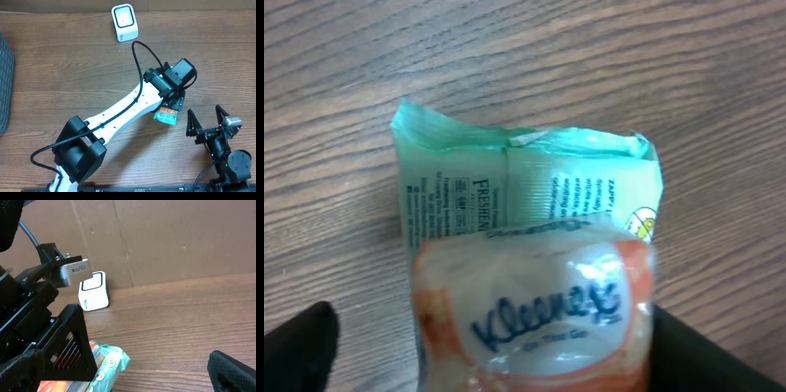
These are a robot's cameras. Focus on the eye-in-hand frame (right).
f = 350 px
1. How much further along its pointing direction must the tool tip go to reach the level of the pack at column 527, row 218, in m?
0.011 m
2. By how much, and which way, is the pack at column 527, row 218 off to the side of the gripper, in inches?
0.5 in right
